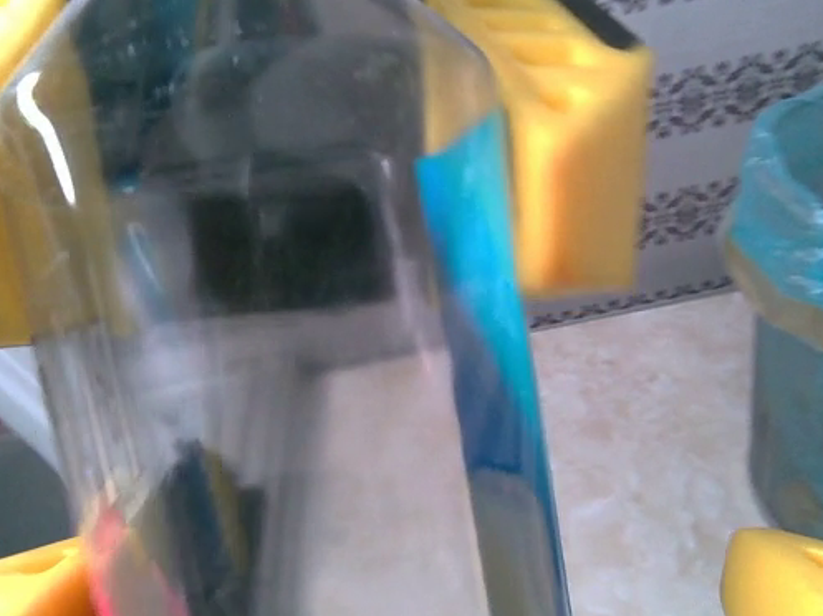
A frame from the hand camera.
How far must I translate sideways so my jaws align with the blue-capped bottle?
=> Left: 17 mm.
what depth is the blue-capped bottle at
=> Roughly 58 mm.
